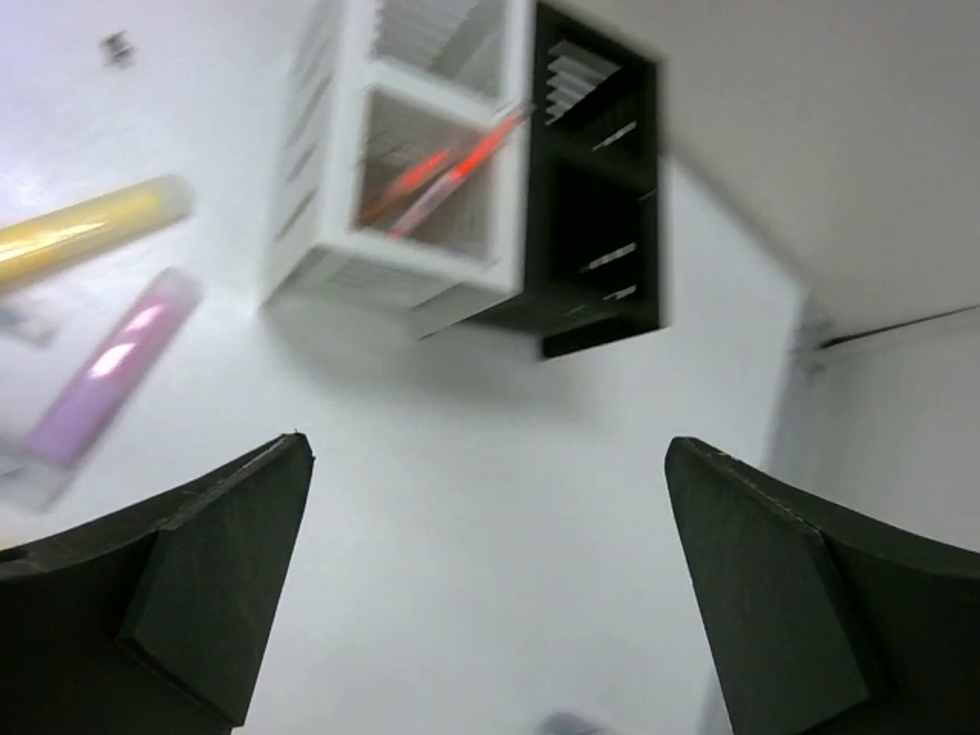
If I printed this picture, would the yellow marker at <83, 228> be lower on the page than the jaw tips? no
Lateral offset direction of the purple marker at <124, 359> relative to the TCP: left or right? left
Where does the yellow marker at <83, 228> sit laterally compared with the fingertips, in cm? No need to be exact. left: 22 centimetres
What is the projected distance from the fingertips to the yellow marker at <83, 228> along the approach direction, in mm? around 182 millimetres
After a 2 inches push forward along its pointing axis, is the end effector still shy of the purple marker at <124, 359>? yes
